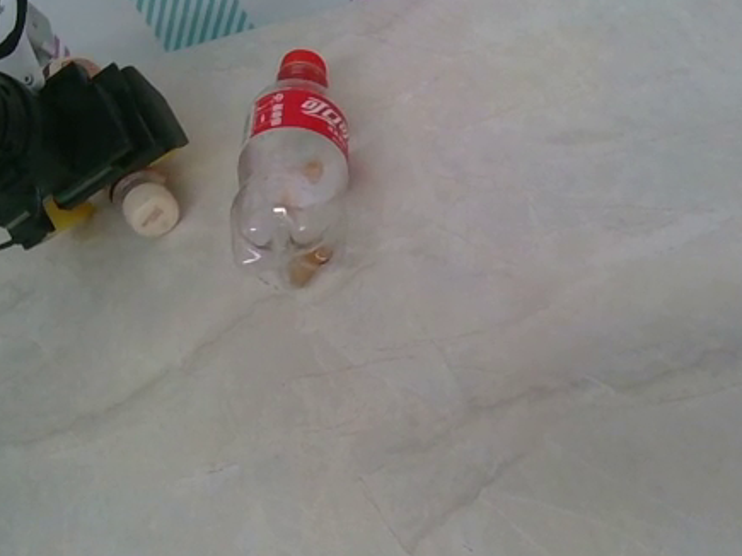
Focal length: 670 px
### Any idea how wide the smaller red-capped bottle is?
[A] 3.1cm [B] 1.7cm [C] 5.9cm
C

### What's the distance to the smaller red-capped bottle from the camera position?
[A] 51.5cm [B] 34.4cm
B

